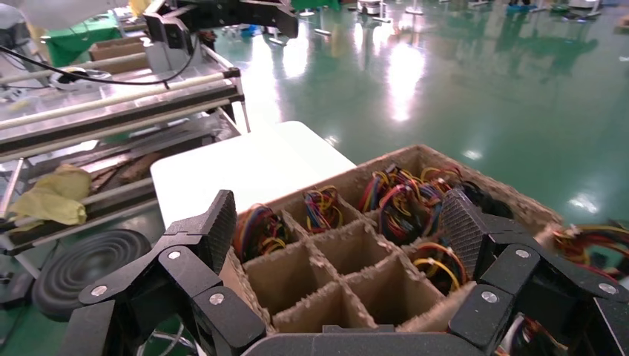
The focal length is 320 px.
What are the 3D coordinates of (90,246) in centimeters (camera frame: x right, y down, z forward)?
(-75.3, 21.6, 106.7)

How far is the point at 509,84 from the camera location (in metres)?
3.144

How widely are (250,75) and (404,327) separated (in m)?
4.054

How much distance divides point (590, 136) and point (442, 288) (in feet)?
8.913

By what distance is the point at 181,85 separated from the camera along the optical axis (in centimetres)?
137.0

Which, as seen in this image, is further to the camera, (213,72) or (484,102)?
(484,102)

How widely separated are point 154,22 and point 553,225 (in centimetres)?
50.1

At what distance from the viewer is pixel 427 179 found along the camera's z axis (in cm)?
50.6

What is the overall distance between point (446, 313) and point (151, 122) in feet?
4.513

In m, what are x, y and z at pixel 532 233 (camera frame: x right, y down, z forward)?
(0.288, 0.069, 0.428)

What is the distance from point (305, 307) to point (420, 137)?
2.409m

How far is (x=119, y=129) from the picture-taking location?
4.297 ft

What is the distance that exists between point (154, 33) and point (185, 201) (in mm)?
701

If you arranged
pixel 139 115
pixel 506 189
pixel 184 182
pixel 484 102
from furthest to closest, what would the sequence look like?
pixel 484 102, pixel 139 115, pixel 184 182, pixel 506 189

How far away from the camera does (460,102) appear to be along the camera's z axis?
2.956 meters

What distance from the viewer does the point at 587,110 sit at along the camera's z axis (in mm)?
2628

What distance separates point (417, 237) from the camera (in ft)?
1.509

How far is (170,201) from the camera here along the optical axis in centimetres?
94.8

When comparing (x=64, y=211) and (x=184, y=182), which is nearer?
(x=184, y=182)

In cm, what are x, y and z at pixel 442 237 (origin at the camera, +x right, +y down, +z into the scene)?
(16.5, 7.4, 42.4)

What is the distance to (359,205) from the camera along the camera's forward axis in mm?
499

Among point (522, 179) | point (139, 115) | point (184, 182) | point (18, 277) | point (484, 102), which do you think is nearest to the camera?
point (184, 182)
